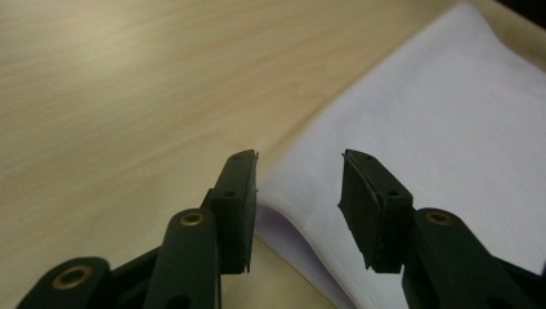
1. How far does the cloth @ column 439, row 147 lie from the point of view of this shot?
Options: 211mm | 125mm
211mm
2. In the actual world, the cloth @ column 439, row 147 is how far from the spot at column 5, row 134?
Options: 459mm | 272mm | 162mm
272mm
3. Less than 100mm between the lens and the spot at column 420, row 179?
Options: No | Yes
No
4. does the spot at column 529, row 50 sit closer to the lens than the spot at column 141, row 229 does
Options: No | Yes
No
5. Of the spot at column 5, row 134 and the spot at column 207, row 227, which sits deeper in the scene?
Options: the spot at column 207, row 227 | the spot at column 5, row 134
the spot at column 5, row 134
